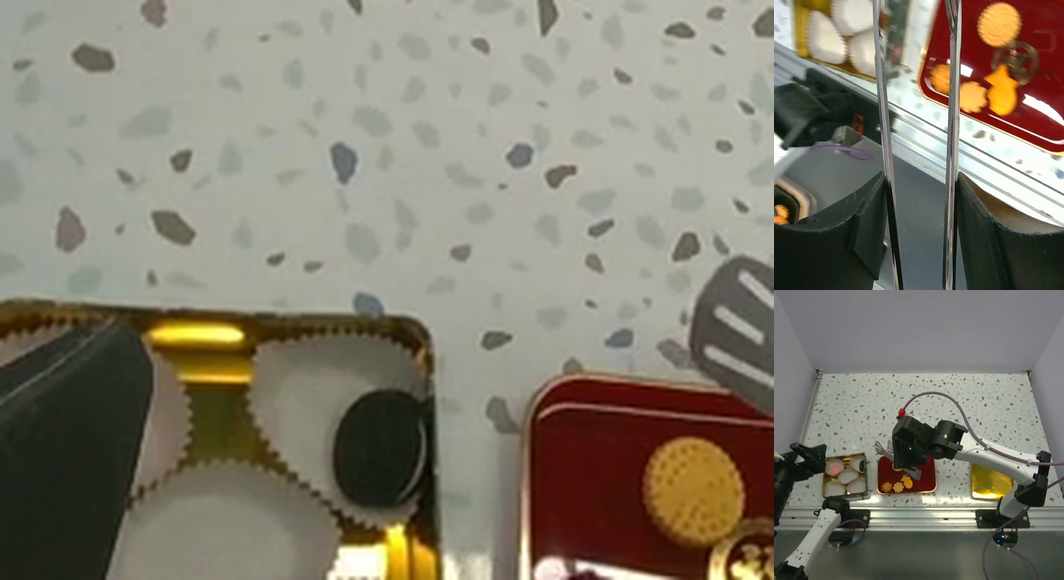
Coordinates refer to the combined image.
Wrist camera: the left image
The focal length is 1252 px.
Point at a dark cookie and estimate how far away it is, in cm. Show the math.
Position in the image: (379, 447)
Edges: (380, 389), (380, 511)
Span in the image = 511 - 389 = 122 px
Physical span ≈ 4.8 cm
Depth = focal length × physical span / span in the image = 1252 × 4.8 / 122 = 49.3 cm
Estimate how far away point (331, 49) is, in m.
0.616
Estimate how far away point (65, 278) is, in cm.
51.7
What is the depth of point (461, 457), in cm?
53.8
